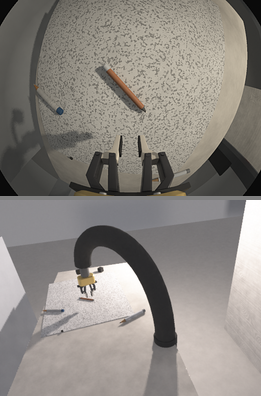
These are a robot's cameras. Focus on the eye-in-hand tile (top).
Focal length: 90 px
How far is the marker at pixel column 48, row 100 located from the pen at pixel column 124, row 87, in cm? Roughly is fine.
16
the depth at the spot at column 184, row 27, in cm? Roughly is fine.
11
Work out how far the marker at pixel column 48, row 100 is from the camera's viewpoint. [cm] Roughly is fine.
14
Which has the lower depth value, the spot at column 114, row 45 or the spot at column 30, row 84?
spot at column 114, row 45
